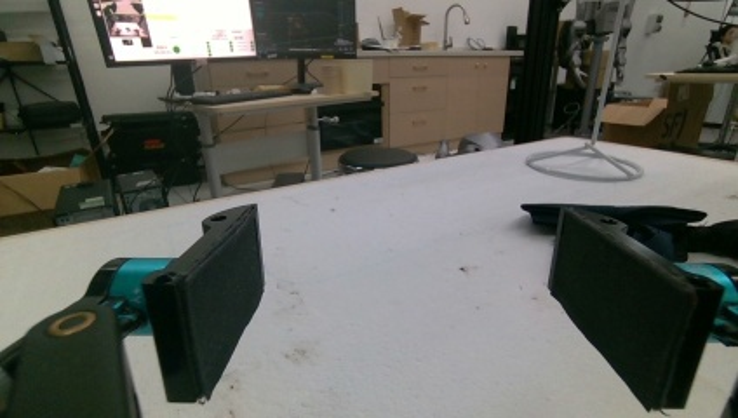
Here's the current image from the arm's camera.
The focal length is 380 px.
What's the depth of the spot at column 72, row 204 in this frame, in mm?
1341 mm
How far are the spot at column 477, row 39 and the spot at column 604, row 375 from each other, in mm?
3379 mm
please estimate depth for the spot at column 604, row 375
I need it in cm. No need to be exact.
18 cm
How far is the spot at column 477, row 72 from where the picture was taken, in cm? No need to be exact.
276 cm
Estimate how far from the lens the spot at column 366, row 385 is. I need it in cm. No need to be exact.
17 cm
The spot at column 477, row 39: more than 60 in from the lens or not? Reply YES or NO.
YES
